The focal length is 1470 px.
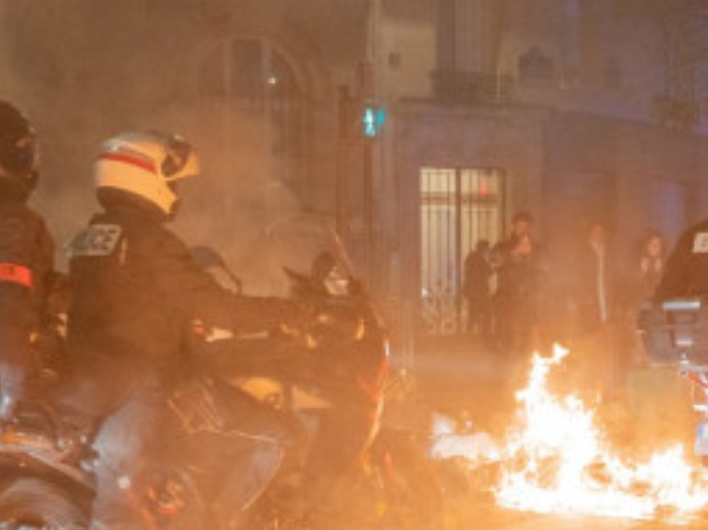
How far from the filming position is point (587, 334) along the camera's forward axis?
16.3 m

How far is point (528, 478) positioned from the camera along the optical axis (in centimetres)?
999

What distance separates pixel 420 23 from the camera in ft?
91.7

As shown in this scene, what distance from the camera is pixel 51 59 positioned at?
22.0m

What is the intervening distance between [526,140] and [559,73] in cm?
200

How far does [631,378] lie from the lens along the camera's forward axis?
1095cm

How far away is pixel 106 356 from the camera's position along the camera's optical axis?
5.42 metres

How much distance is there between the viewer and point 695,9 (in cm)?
2947

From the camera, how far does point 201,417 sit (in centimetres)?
562

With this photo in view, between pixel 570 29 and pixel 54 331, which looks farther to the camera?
pixel 570 29

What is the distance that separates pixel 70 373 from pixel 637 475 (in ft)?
17.6

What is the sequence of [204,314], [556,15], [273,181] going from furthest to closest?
[556,15], [273,181], [204,314]

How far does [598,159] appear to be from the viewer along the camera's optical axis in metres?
30.1

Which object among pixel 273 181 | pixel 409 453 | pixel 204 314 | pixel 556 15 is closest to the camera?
pixel 204 314

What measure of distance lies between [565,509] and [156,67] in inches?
631

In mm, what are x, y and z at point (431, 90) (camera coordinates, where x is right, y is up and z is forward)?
(1484, 3288, 27995)

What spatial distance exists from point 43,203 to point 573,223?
12641mm

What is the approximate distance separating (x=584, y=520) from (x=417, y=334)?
17.7 m

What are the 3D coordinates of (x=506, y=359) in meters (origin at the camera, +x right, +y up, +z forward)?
(1.69, -1.05, 16.19)

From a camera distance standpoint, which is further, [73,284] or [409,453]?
[409,453]

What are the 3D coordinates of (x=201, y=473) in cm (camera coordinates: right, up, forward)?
(-58, -80, 562)

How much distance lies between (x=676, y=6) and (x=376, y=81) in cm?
771

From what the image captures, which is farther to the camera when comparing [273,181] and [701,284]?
[273,181]
